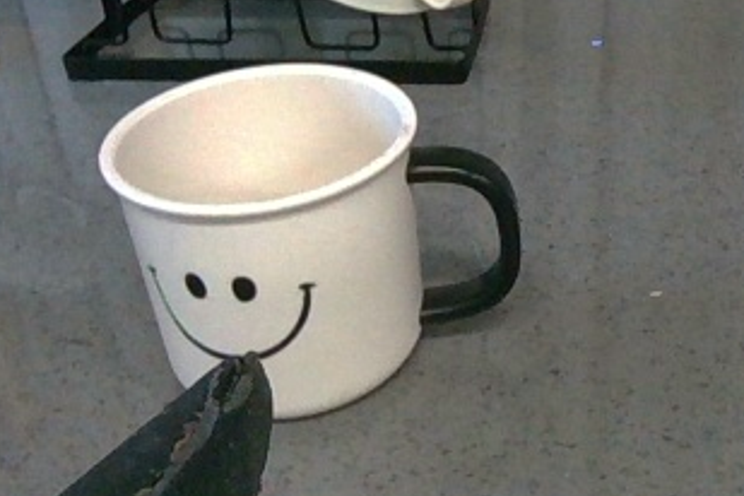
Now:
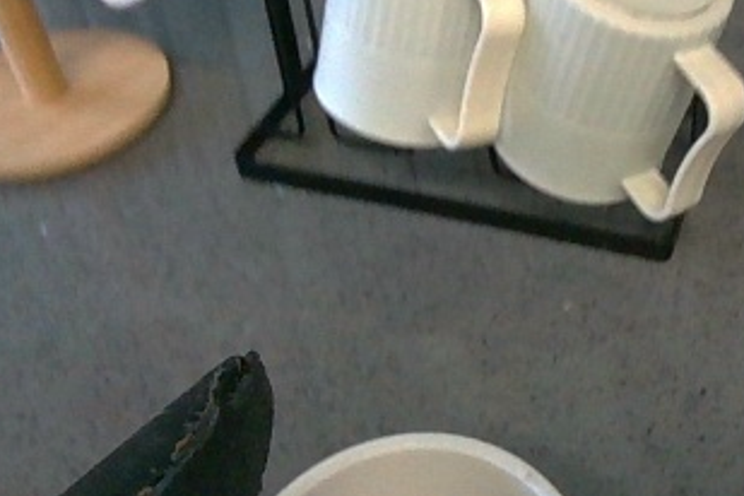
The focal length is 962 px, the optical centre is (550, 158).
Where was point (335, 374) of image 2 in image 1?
hidden
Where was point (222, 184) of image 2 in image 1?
[52, 85]
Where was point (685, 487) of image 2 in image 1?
hidden
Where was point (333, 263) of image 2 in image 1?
hidden
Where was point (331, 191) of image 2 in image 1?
[158, 75]
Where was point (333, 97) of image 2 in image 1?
out of view
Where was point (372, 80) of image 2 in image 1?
out of view
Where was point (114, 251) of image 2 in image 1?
out of view
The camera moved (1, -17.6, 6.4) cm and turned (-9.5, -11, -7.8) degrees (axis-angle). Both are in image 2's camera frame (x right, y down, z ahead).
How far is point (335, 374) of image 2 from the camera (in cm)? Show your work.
Same point in image 1: hidden, so can't triangulate
Depth by eye ≈ 39.9 cm
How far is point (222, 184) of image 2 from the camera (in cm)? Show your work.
Same point in image 1: (52, 85)
Lens distortion: small
With the camera's turn undone = (52, 85) rotated by (9.5, 11, 7.8) degrees = (280, -120)
Parallax in y = -120 − 184 = -304 px
Pixels from centre = -120 − 158 = -278 px
Depth = (focal length × move down − pixels from centre × move ahead) / parallax = (962 × (-17.6) − (-278) × 6.4) / (-304) = (-16931.2 − (-1779.2)) / (-304) = -15152 / (-304) = 49.8 cm
